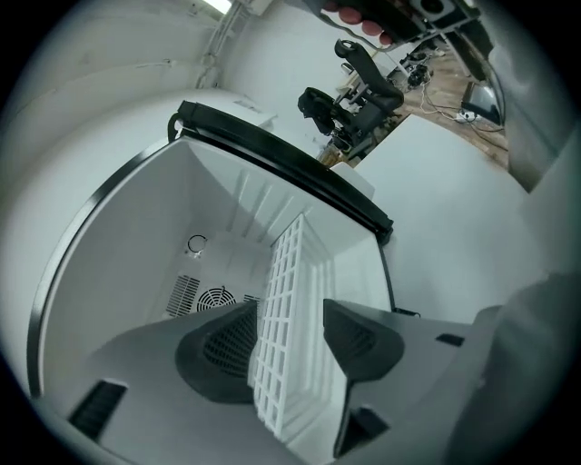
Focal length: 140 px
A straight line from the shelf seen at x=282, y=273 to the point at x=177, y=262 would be 240mm long.
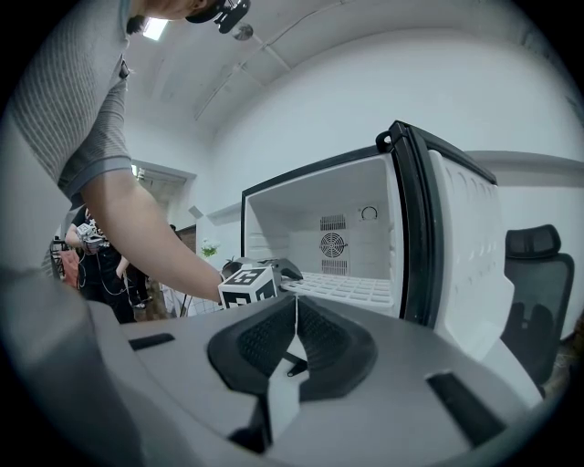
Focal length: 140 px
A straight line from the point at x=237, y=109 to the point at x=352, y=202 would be 2577mm long.
